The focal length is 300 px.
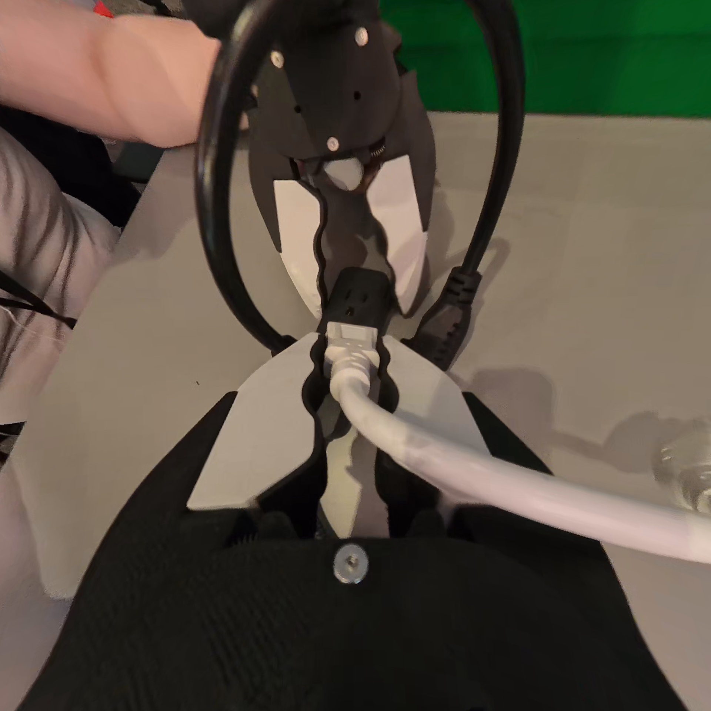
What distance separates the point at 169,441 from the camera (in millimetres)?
235

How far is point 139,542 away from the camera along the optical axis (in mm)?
57

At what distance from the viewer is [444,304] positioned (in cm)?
16.8

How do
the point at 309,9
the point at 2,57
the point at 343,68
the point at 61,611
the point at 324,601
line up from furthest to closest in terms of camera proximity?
the point at 2,57 > the point at 61,611 > the point at 343,68 > the point at 309,9 > the point at 324,601

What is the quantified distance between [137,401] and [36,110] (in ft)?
1.052

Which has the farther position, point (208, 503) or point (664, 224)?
point (664, 224)

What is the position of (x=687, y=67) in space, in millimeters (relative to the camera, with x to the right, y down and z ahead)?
(206, -179, 185)

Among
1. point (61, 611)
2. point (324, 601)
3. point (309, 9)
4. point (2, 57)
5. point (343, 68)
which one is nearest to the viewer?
point (324, 601)

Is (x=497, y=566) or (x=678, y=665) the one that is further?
(x=678, y=665)

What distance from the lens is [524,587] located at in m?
0.047

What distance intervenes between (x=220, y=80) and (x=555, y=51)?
249 millimetres

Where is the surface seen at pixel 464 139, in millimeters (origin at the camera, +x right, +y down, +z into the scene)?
(91, -181, 249)

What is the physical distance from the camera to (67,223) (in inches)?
14.94

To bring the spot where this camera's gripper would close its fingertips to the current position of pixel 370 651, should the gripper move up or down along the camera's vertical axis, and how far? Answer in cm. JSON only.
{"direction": "down", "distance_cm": 4.7}

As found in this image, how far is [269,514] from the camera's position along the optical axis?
0.061 m

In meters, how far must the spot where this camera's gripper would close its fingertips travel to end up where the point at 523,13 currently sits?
0.232

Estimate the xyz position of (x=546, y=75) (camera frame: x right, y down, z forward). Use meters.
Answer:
(0.136, -0.199, 0.212)

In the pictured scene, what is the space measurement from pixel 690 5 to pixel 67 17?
18.33 inches

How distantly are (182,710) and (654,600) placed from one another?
22.3 cm

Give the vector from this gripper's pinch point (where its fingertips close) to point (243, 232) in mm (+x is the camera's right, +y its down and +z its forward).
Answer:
(-102, -107, 129)

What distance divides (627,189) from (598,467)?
191 mm

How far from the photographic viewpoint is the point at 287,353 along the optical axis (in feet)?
0.374

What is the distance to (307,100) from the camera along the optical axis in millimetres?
148

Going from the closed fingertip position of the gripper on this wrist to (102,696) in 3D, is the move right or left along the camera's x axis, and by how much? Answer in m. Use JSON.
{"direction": "left", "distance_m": 0.031}

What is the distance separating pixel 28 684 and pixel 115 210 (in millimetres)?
701

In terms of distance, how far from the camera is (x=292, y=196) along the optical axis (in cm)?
17.3

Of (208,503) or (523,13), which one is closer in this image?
(208,503)
